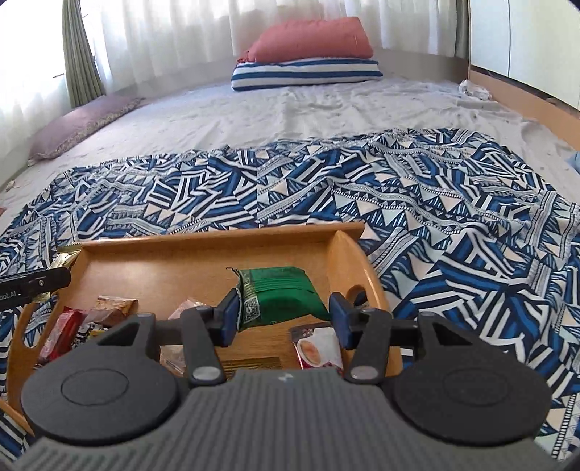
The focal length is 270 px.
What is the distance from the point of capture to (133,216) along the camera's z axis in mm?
365

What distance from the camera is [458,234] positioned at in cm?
26.3

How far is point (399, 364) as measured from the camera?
132 millimetres

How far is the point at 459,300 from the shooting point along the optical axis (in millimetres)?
205

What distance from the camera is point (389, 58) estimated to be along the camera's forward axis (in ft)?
3.901

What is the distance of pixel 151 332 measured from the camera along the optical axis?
0.072 metres

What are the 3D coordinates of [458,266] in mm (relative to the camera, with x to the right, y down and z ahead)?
(176, 36, 237)

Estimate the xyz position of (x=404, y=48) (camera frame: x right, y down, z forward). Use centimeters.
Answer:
(64.5, -100.4, 113.5)

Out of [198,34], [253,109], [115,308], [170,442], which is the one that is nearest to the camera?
[170,442]

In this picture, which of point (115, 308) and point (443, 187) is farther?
point (443, 187)

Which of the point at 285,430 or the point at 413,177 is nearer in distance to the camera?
the point at 285,430

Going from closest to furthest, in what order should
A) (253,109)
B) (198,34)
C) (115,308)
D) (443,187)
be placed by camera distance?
(115,308) < (443,187) < (253,109) < (198,34)

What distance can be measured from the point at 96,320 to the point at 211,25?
1536 millimetres

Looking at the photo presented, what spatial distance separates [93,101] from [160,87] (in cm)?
43.3

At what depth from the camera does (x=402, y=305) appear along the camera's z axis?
0.214m

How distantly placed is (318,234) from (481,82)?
135.9cm

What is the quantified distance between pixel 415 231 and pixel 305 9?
1.416m

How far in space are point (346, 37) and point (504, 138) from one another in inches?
31.56

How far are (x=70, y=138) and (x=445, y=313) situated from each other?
1.435 m

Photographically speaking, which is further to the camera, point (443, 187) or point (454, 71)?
point (454, 71)

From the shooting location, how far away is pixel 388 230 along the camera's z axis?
11.30 inches

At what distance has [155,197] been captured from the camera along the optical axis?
39.6 cm

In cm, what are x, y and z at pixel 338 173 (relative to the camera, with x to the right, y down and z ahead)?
(7.5, -8.6, 38.9)
